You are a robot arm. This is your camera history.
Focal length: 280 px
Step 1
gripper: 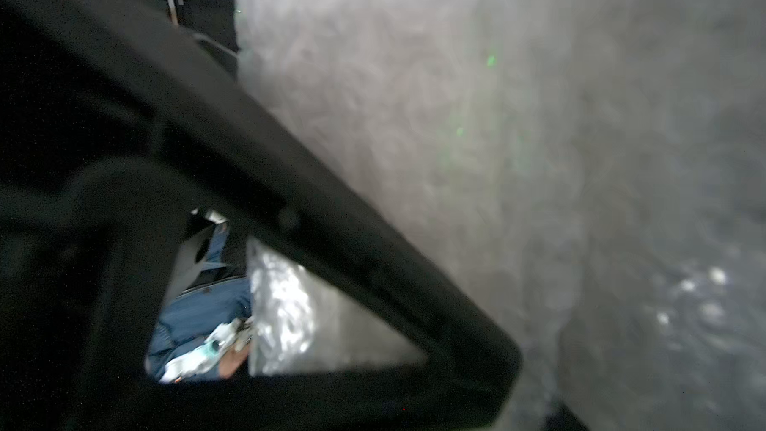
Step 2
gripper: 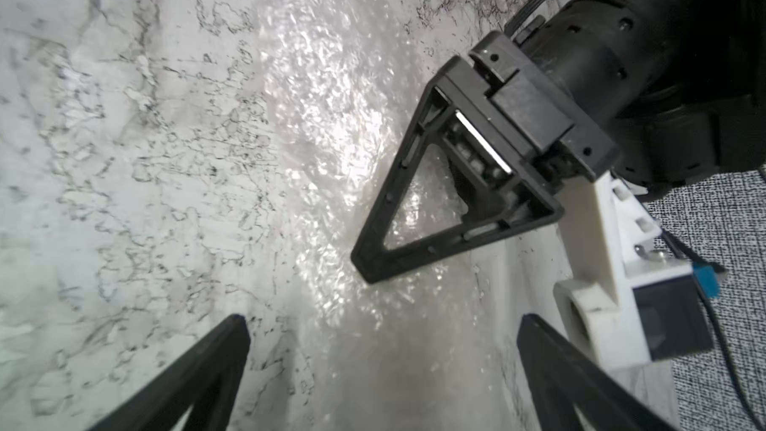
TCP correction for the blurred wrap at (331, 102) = 3.9 cm to the left, 4.3 cm up.
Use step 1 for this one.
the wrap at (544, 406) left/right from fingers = 3.4 cm to the right.
